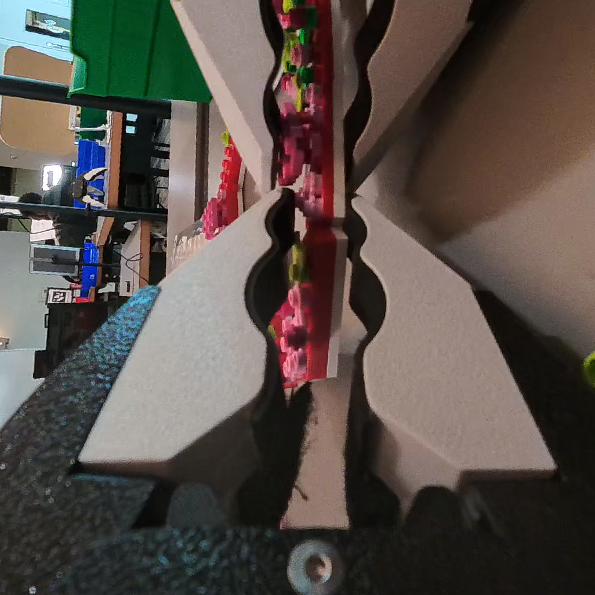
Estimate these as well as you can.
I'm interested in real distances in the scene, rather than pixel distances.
[request] How far is point (169, 18) located from point (539, 367)? Round it. Reply in plain English.
[reply] It's about 33cm.
[request] So how far away from us is point (178, 428) in this picture? Round it. Reply in plain English.
[reply] Somewhere near 7cm.
[request] How far does the camera sit from point (236, 99)? Round it. Reply in plain English.
[reply] It's about 12cm away.
[request] Point (208, 109) is how far from the camera? Round it. Reply in plain English.
[reply] 38cm from the camera.
[request] checking depth order, point (169, 18) or point (516, 330) nearer the camera? Reply in plain English.
[reply] Closer: point (516, 330)
[request] Point (249, 72) — depth? Round it. Reply in plain English.
[reply] I'd say 11cm.
[request] what depth is point (539, 367) at
Round it. Reply in plain English.
[reply] Looks like 8cm.
